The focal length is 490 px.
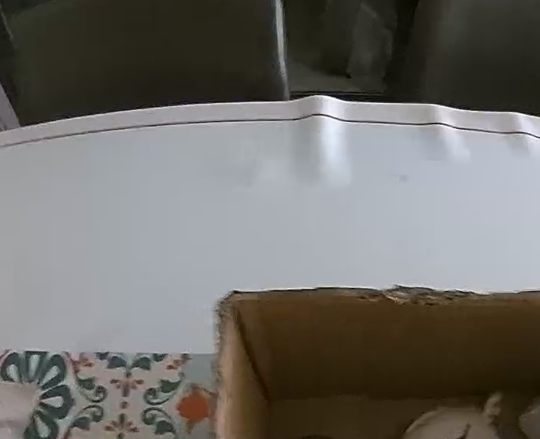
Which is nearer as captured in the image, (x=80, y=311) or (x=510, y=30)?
(x=80, y=311)

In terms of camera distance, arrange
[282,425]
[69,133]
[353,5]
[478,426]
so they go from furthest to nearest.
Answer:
[353,5]
[69,133]
[282,425]
[478,426]

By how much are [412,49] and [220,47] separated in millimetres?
292

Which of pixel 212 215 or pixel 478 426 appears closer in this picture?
pixel 478 426

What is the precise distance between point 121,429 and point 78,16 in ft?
1.582

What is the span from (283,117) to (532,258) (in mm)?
288

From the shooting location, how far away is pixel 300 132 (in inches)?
19.51

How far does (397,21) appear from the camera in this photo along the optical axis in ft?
4.855

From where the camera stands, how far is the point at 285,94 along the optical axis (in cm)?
55.9

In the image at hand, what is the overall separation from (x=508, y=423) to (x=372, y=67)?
60.71 inches

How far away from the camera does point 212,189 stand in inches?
18.00

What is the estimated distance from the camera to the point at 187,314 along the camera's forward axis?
14.82 inches

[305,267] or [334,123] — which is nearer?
[305,267]

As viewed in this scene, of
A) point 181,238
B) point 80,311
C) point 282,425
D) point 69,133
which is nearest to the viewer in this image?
point 282,425

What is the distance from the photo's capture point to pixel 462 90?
2.131ft

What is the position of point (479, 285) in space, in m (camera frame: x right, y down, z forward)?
(0.172, 0.051, 0.370)

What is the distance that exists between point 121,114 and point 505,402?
49.6 centimetres

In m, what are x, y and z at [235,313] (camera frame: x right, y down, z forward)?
(-0.015, 0.041, 0.210)

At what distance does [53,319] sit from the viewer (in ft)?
1.269

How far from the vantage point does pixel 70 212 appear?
0.461 meters

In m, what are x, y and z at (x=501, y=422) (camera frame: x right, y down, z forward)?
(0.157, 0.136, 0.281)

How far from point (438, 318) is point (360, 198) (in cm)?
23.3

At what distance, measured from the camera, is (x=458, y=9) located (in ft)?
1.944
